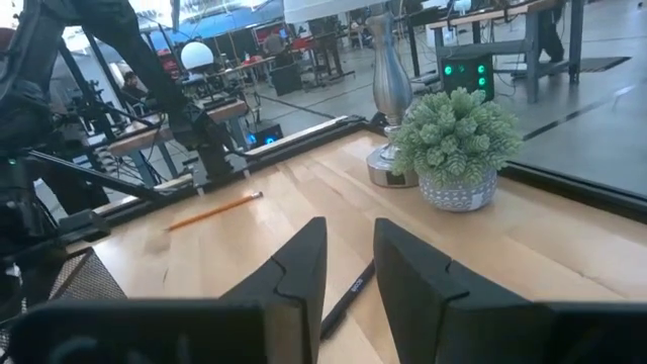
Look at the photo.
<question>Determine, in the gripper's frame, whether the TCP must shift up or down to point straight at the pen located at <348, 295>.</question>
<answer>Down.</answer>
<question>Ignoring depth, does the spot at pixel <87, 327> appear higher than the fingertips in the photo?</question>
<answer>No.</answer>
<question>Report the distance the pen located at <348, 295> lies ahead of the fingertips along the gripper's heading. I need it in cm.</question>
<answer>17.7 centimetres.</answer>
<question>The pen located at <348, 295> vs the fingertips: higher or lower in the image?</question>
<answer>Lower.</answer>
